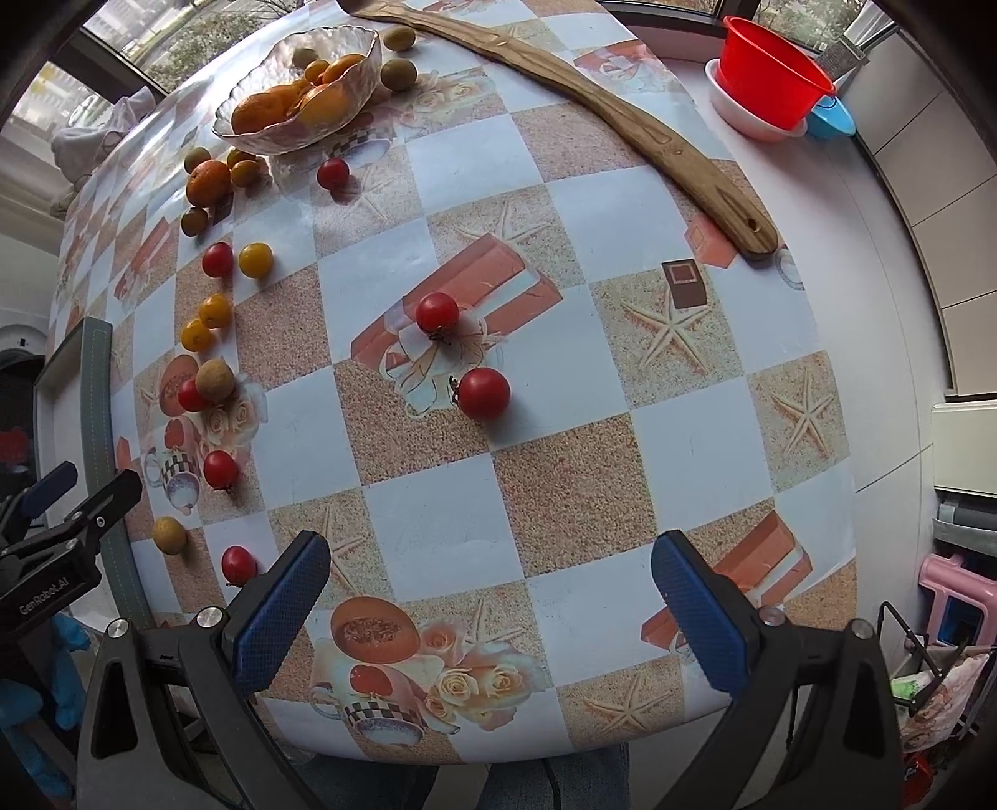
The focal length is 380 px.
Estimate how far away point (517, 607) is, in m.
0.170
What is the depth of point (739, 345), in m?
0.159
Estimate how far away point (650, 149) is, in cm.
15.5
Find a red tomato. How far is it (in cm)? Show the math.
Position in the image: (483, 389)
Edge pixels: (464, 413), (502, 375)
Apparent size = √((502 - 464)² + (413 - 375)²) = 54 px
Real size ≈ 2.2 cm
Depth = focal length × real size / apparent size = 380 × 2.2 / 54 = 15.5 cm
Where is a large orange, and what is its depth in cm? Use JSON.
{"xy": [209, 181], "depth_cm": 17.6}
